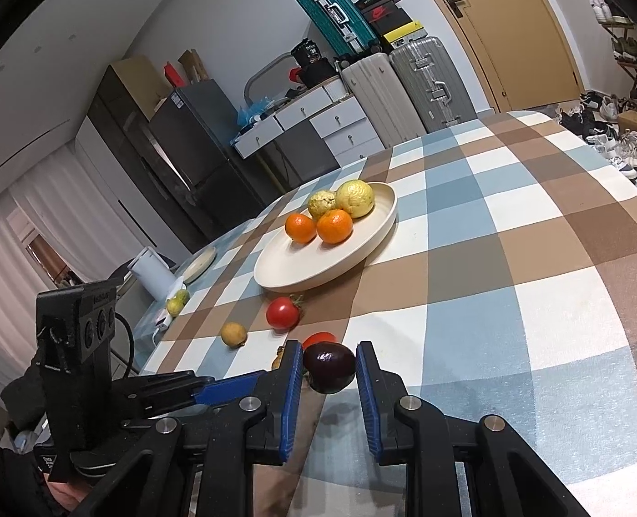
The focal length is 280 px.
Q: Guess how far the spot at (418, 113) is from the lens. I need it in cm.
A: 150.4 cm
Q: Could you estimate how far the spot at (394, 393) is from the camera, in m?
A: 0.081 m
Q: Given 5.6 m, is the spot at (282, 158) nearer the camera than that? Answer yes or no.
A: Yes
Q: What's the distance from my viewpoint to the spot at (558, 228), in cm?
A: 16.0 cm
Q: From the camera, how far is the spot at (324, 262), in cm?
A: 31.7 cm
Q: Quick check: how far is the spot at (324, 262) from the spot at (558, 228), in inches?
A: 9.6 in
